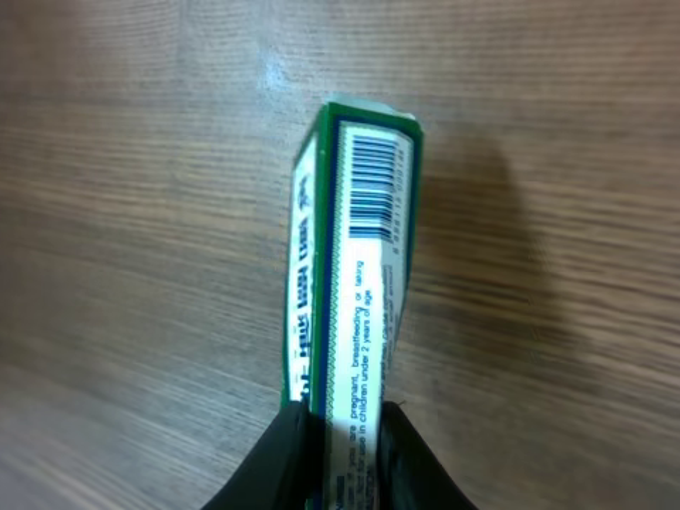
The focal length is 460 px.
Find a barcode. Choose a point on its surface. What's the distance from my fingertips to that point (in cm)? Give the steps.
Where the fingertips would meet: at (341, 422), depth ~ 9.5 cm
Barcode: at (373, 150), depth ~ 8.1 cm
Forward = object depth - fingertip depth = 8.1 - 9.5 = -1.4 cm
Right of the fingertips ~ 0.6 cm
Down from the fingertips ~ -5.3 cm
Distance = sqrt(forward**2 + right**2 + down**2) = sqrt((-1.4)**2 + 0.6**2 + (-5.3)**2) = 5.5 cm
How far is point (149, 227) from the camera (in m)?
0.187
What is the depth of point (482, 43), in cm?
12.6
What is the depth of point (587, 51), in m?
0.115
